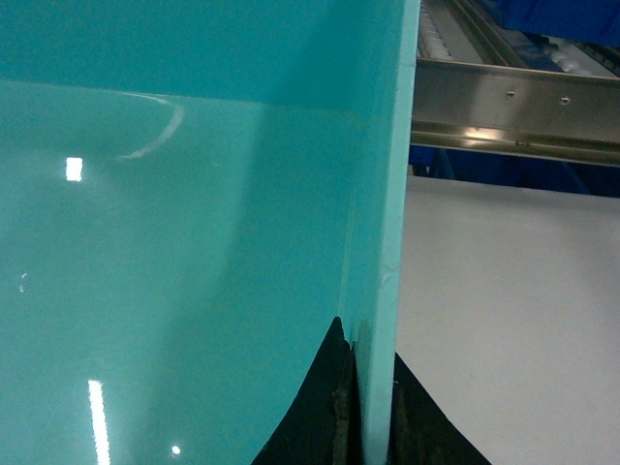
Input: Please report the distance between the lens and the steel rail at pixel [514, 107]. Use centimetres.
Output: 46.2 cm
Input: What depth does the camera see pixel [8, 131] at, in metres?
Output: 0.195 m
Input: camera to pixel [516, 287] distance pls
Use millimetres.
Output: 466 mm
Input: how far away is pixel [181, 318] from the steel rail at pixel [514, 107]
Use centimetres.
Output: 45.6 cm
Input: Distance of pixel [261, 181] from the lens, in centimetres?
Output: 19.1 cm
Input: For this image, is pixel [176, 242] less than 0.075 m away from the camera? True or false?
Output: False
